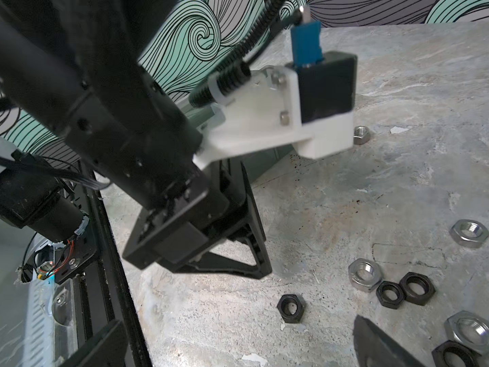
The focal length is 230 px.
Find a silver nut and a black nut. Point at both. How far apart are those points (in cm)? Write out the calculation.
Silver nut: pixel (467, 328), depth ~ 16.1 cm
Black nut: pixel (449, 346), depth ~ 15.6 cm
Difference in the image plane ~ 1.9 cm
Depth difference = 16.1 - 15.6 = 0.5 cm
Total distance = sqrt(difference in the image plane**2 + depth difference**2) = sqrt(1.9**2 + 0.5**2) = 2.0 cm
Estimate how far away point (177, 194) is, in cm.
12.6
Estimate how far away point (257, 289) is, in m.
0.238
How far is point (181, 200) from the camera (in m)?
0.118
